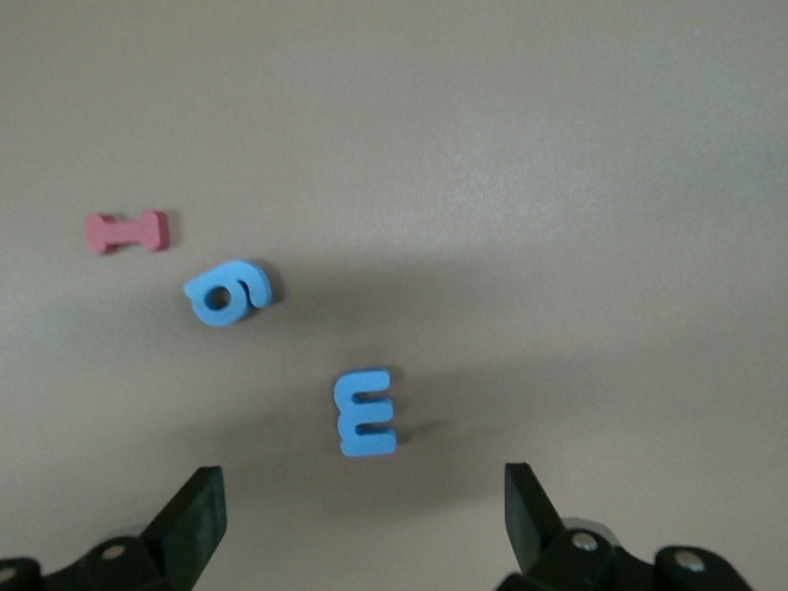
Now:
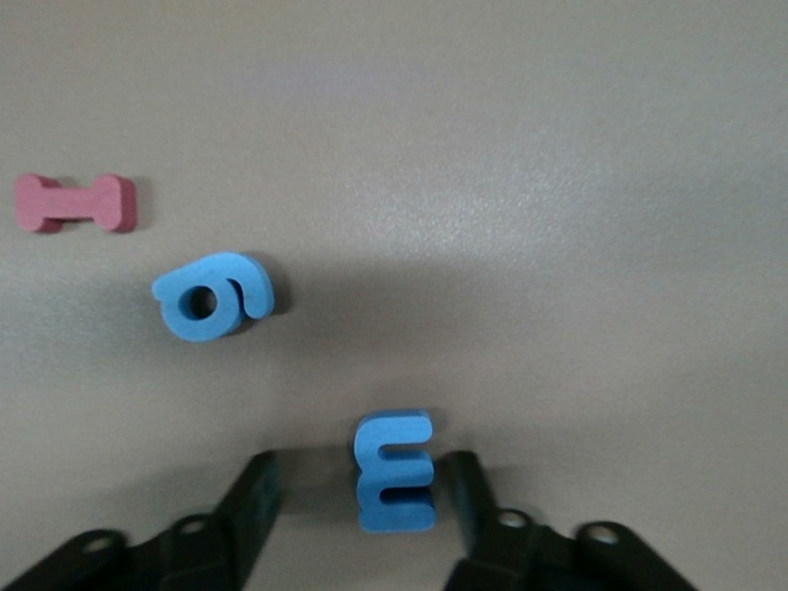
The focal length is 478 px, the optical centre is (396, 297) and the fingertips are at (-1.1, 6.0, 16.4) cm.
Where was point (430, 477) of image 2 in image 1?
[390, 414]
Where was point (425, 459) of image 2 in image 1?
[386, 402]
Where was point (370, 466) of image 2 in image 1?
[346, 409]
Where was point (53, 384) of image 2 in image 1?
[118, 362]
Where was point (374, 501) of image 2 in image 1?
[351, 434]
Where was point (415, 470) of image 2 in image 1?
[379, 410]
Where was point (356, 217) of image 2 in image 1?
[327, 229]
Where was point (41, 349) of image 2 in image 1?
[108, 337]
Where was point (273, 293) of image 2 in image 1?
[271, 289]
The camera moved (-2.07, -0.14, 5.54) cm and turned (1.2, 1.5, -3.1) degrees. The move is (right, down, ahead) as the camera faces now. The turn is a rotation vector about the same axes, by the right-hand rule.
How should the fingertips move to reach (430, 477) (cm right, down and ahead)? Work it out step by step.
In image 1: (390, 414)
Lens distortion: small
With the camera's turn undone = (390, 414) rotated by (-1.2, -1.5, 3.1) degrees = (371, 424)
Disparity in x = 371 − 430 = -59 px
Pixels from centre = 371 − 396 = -25 px
Depth = (focal length × move right − pixels from centre × move ahead) ÷ disparity = (478 × (-2.07) − (-25) × 5.54) ÷ (-59) = (-989.46 − (-138.5)) ÷ (-59) = -850.96 ÷ (-59) = 14.4 cm
Right of the camera = (x − centre x) × depth ÷ focal length = (430 − 396) × 14.4 ÷ 478 = 1.0 cm
Down from the camera = (y − centre y) × depth ÷ focal length = (477 − 297) × 14.4 ÷ 478 = 5.4 cm
Offset = (right, down, depth) − fingertips = (1.0, 5.4, 14.4) − (-1.1, 6.0, 16.4) = (2.1, -0.6, -2.0) cm
Would closing now pinch that exact spot? maybe
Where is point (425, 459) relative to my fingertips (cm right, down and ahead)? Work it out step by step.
In image 1: (386, 402)
Lens distortion: small
With the camera's turn undone = (386, 402) rotated by (-1.2, -1.5, 3.1) degrees = (367, 412)
Disparity in x = 367 − 425 = -58 px
Pixels from centre = 367 − 396 = -29 px
Depth = (focal length × move right − pixels from centre × move ahead) ÷ disparity = (478 × (-2.07) − (-29) × 5.54) ÷ (-58) = (-989.46 − (-160.66)) ÷ (-58) = -828.8 ÷ (-58) = 14.3 cm
Right of the camera = (x − centre x) × depth ÷ focal length = (425 − 396) × 14.3 ÷ 478 = 0.9 cm
Down from the camera = (y − centre y) × depth ÷ focal length = (459 − 297) × 14.3 ÷ 478 = 4.8 cm
Offset = (right, down, depth) − fingertips = (0.9, 4.8, 14.3) − (-1.1, 6.0, 16.4) = (2.0, -1.2, -2.1) cm
Would closing now pinch that exact spot? maybe
